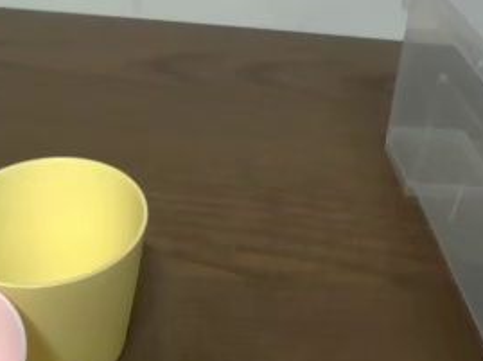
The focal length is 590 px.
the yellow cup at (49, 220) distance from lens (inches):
10.8
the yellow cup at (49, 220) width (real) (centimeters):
6.3
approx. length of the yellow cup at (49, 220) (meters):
0.095
